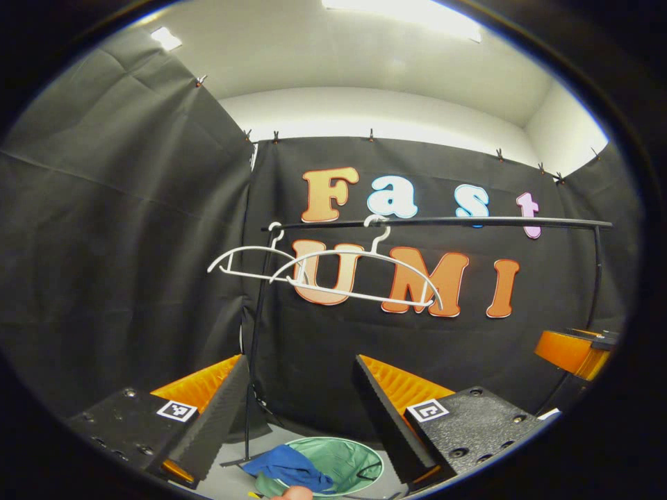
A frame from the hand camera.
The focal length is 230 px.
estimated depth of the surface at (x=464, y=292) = 84 cm
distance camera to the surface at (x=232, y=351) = 95 cm
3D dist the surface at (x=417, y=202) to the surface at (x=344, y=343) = 81 cm
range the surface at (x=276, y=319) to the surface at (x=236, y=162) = 97 cm
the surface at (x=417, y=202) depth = 99 cm
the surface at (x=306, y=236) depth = 103 cm
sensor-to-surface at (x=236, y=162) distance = 104 cm
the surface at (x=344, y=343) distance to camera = 92 cm
